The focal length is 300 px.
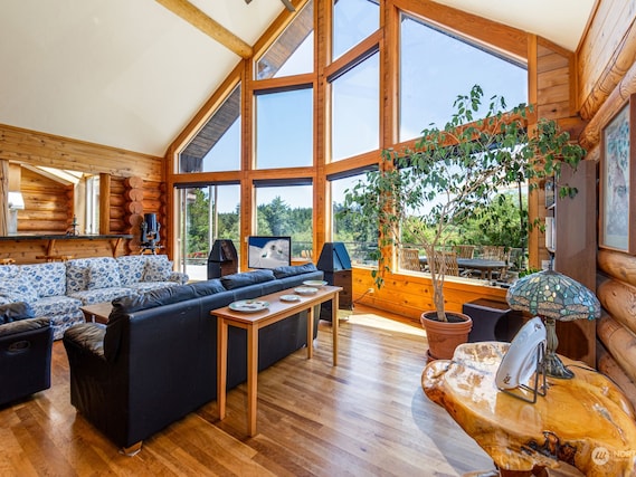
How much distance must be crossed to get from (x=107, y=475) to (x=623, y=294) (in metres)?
2.94

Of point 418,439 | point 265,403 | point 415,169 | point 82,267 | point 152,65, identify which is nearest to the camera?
point 418,439

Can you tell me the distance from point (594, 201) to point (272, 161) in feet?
17.0

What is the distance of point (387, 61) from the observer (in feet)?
15.0

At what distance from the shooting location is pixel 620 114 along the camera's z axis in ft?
5.49

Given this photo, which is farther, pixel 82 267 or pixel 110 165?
pixel 110 165

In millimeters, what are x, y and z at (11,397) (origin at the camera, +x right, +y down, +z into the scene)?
(-2118, 1099, 2116)

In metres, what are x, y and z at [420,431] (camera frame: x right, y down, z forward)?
(0.65, 1.22, 1.90)

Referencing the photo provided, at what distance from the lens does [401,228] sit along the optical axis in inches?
170

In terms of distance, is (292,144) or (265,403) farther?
(292,144)

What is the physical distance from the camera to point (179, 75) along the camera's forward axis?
19.1ft

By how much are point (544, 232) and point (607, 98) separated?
4.52 ft

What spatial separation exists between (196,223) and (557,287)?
682 centimetres

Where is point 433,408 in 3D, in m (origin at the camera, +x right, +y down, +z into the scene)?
(0.82, 1.21, 2.14)

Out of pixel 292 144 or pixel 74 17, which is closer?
pixel 74 17

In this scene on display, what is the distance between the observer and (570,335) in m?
2.19

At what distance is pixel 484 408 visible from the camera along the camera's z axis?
1057 millimetres

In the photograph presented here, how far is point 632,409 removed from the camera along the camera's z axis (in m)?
1.09

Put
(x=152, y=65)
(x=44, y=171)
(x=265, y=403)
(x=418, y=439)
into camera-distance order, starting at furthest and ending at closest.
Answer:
1. (x=44, y=171)
2. (x=152, y=65)
3. (x=265, y=403)
4. (x=418, y=439)

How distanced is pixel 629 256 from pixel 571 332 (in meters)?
0.85

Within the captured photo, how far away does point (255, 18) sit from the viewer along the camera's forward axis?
589 cm

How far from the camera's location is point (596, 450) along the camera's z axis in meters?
0.87

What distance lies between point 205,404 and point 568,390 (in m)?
2.14
